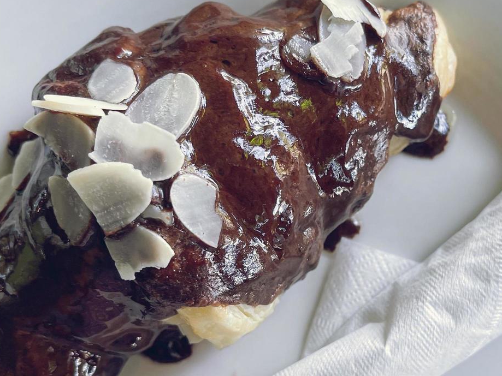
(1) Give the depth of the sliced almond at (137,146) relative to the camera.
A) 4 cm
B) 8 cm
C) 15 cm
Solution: C
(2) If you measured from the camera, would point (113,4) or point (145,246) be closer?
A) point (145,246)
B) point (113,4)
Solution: A
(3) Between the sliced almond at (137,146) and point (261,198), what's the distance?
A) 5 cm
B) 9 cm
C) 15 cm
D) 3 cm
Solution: D
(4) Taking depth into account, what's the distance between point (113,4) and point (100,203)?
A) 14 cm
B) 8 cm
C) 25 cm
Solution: B
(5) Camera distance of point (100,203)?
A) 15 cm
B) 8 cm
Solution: A
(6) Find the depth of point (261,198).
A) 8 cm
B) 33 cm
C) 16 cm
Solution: C
